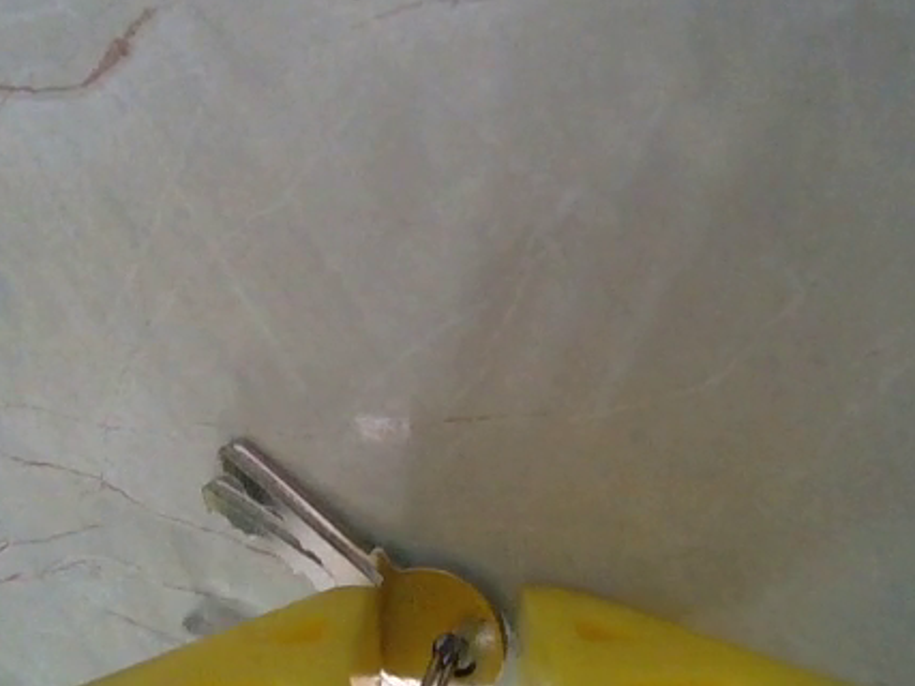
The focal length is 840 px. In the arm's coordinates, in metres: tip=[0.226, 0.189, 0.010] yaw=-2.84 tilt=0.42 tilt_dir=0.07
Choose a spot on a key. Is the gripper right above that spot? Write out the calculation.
Key: pixel (303, 519)
Spot straight below the gripper: (447, 628)
Offset right in the image: about -0.019 m
Offset up in the image: about 0.008 m
Image right, in the arm's axes = (cos(yaw), sin(yaw)) = (cos(-2.84), sin(-2.84)) = (-0.955, -0.297)
Image up, in the arm's axes = (-sin(yaw), cos(yaw)) = (0.297, -0.955)
Move = offset right * image right + offset up * image up = -0.019 * (-0.955, -0.297) + 0.008 * (0.297, -0.955) = (0.021, -0.002) m
Target = tip + move = (0.226, 0.189) + (0.021, -0.002) = (0.247, 0.187) m
Distance to move = sqrt(0.021^2 + (-0.002)^2) = 0.021 m
Lined up (within 0.02 m)? 0.021 >= 0.02, so no
